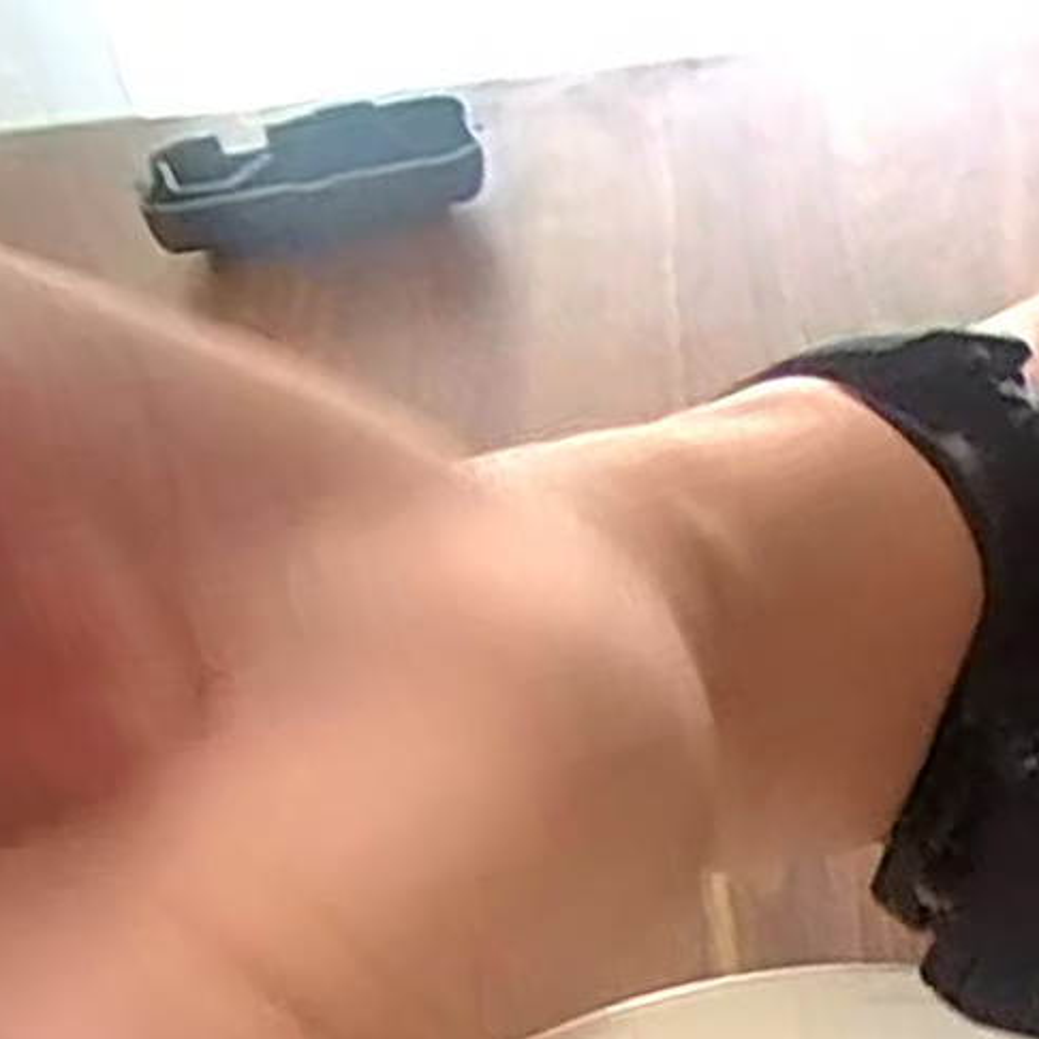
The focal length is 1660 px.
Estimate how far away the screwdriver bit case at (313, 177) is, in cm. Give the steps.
Edge pixels: (143, 218), (479, 142)
Actual size ~ 11.4 cm
Apparent size = sqrt((479 - 143)**2 + (218 - 142)**2) = 344 px
Depth = focal length * actual size / apparent size = 1660 * 11.4 / 344 = 55.0 cm
